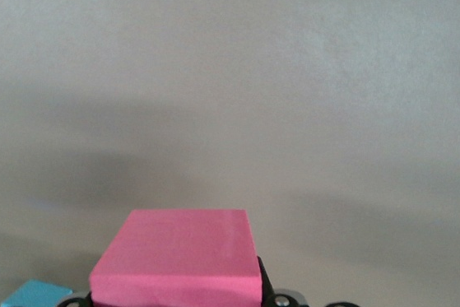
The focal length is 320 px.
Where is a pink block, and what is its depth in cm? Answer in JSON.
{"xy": [176, 280], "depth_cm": 10.6}
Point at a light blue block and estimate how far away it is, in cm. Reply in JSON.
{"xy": [37, 296], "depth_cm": 38.9}
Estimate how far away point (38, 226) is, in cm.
40.3
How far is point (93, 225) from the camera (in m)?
0.395
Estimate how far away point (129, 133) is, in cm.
36.4
